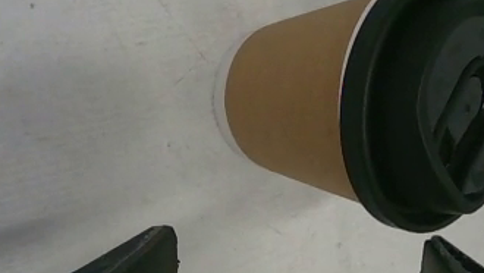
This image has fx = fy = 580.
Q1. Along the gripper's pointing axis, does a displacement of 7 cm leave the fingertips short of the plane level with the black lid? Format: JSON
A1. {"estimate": false}

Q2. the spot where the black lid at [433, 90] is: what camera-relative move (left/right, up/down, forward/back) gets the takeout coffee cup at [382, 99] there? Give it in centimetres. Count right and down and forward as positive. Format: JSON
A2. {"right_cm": 1.5, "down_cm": -0.2, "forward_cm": -0.3}

